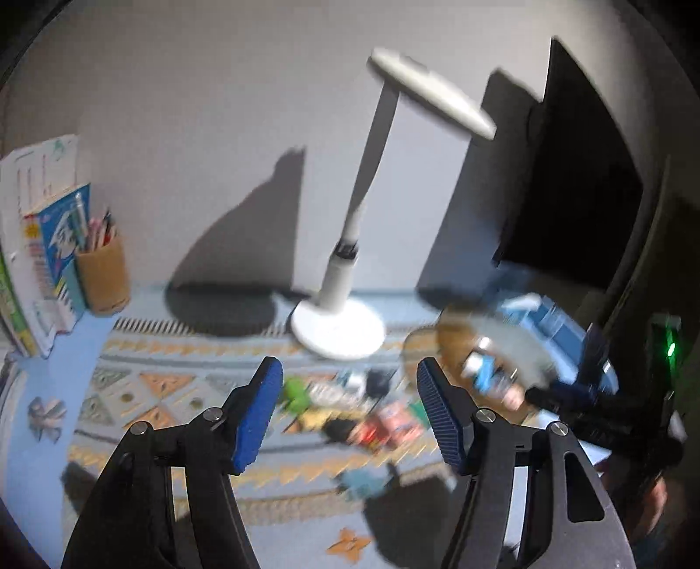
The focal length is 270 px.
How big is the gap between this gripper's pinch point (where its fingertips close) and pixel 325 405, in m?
0.198

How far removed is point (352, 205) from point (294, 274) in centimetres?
18.0

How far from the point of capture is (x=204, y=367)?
31.5 cm

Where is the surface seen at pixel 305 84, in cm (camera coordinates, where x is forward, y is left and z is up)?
(30.2, 6.1, 30.3)

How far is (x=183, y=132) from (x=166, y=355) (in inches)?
12.74

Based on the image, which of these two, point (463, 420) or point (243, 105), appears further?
point (243, 105)

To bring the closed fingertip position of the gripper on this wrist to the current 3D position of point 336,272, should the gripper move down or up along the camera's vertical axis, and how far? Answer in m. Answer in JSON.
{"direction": "up", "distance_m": 0.065}

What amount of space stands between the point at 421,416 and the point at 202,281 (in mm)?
421

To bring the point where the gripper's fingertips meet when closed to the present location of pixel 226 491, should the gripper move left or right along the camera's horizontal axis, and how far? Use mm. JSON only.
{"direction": "left", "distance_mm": 29}

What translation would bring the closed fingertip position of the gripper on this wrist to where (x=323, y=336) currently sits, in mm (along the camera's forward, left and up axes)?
(274, 35, -33)

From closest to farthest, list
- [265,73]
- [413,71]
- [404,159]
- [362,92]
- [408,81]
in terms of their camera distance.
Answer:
[408,81]
[413,71]
[265,73]
[362,92]
[404,159]

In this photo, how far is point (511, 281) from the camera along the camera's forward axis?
678 millimetres

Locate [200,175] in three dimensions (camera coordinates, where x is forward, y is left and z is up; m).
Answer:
(0.337, 0.222, 0.177)

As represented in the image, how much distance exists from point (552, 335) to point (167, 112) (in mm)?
981

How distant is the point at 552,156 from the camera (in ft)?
1.149

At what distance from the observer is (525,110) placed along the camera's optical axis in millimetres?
389

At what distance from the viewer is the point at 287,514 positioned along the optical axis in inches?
7.50

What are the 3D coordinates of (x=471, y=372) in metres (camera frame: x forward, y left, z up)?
(0.405, -0.209, -0.134)

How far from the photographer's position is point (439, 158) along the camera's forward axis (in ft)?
1.387

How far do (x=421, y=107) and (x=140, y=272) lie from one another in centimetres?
49.3

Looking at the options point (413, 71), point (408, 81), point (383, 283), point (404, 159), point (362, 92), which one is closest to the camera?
point (408, 81)

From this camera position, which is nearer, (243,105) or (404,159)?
(243,105)

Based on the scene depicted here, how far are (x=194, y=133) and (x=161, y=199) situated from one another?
0.116 metres

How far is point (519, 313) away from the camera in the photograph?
0.621 metres

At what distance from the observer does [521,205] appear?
1.329 feet

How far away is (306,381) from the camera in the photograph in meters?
0.346

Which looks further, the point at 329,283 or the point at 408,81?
the point at 329,283
